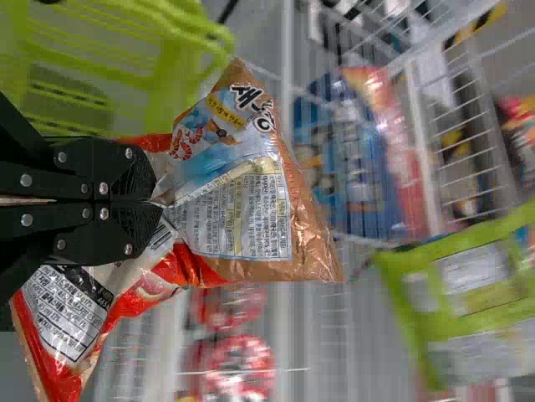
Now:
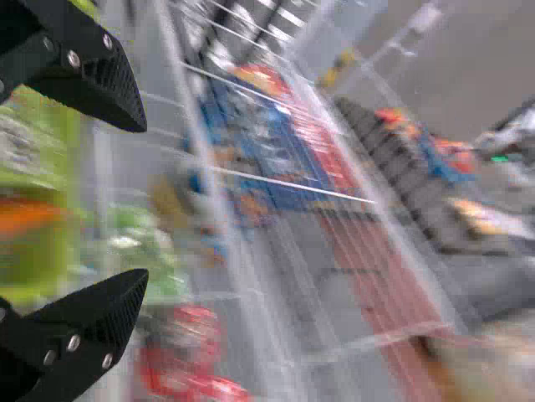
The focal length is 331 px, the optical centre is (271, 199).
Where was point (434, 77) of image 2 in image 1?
out of view
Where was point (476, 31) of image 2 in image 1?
out of view
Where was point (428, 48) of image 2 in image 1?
out of view
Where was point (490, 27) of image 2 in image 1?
out of view
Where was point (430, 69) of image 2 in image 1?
out of view
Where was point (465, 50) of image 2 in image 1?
out of view
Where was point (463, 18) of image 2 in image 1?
out of view
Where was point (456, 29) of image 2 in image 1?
out of view
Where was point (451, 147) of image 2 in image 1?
out of view
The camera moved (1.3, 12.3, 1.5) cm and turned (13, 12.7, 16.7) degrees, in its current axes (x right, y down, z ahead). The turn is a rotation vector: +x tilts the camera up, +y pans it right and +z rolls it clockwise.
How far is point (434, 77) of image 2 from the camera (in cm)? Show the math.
Same point in image 1: out of view, so can't triangulate
Depth ~ 164.4 cm
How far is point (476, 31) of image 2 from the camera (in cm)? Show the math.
Same point in image 1: out of view, so can't triangulate
Depth ~ 151.0 cm
